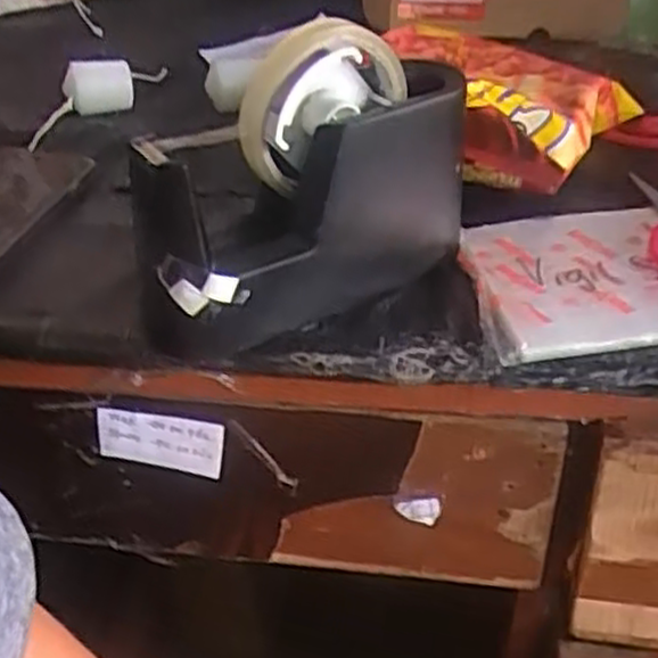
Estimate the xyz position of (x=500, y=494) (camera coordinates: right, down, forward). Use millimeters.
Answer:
(90, 87, 457)

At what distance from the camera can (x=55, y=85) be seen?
646 millimetres

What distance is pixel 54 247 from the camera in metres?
0.501

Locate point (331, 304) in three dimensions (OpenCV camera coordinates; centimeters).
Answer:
(0.1, -1.2, 44.2)

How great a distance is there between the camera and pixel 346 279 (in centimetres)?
44.4

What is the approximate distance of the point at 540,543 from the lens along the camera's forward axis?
468 millimetres

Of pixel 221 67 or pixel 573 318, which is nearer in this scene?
pixel 573 318

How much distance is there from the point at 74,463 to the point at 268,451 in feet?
0.368

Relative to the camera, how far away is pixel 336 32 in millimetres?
395

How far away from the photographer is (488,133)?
473 mm

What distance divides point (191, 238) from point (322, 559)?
21.0 cm

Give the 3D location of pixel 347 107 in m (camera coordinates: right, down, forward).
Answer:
(0.009, -0.103, 0.404)

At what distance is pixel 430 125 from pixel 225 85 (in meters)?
0.256

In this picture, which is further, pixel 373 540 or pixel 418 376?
pixel 373 540

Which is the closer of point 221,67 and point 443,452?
point 443,452

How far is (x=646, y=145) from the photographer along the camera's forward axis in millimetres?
609

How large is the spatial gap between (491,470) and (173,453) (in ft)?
0.558

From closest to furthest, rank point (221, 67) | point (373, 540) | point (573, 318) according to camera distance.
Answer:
point (573, 318), point (373, 540), point (221, 67)

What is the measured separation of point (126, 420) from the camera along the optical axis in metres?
0.464

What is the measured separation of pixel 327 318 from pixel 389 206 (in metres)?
0.068

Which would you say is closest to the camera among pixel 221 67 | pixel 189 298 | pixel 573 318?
pixel 189 298

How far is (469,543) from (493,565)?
19 millimetres

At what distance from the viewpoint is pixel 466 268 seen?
47.1cm
